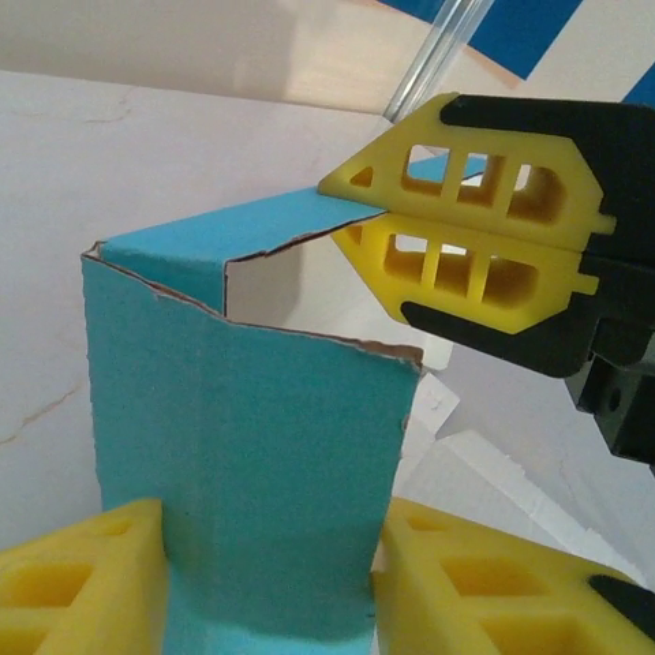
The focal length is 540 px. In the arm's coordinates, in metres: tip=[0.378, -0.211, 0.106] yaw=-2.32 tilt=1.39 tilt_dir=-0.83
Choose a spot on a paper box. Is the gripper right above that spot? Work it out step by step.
Paper box: pixel (259, 435)
Where the gripper would land: (269, 526)
Offset right in the picture ≈ -0.011 m
Offset up in the picture ≈ -0.002 m
Picture right, in the arm's axes = (cos(yaw), sin(yaw)) = (cos(-2.32), sin(-2.32)) = (-0.681, -0.732)
Picture up, in the arm's axes = (-sin(yaw), cos(yaw)) = (0.732, -0.681)
Move = offset right × picture right + offset up × picture up = -0.011 × (-0.681, -0.732) + (-0.002) × (0.732, -0.681) = (0.006, 0.009) m
Goal = tip + move = (0.378, -0.211) + (0.006, 0.009) = (0.384, -0.202) m
Distance to move = √(0.006² + 0.009²) = 0.011 m
Lined up (within 0.02 m)? 0.011 < 0.02, so yes
